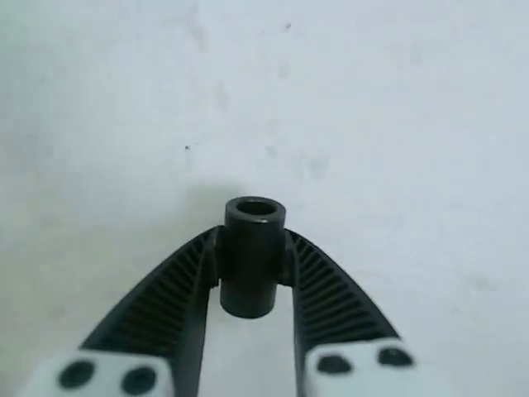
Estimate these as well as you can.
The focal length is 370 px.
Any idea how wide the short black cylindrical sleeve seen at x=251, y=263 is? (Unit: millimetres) 22 mm
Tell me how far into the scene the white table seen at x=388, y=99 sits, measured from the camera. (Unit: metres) Around 0.15 m.
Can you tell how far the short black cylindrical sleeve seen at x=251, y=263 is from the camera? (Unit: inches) About 5 in from the camera.
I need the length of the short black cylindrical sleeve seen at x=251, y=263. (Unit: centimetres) It's 4 cm long.
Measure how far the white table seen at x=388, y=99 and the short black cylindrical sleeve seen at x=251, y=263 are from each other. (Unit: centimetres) Estimated: 8 cm.
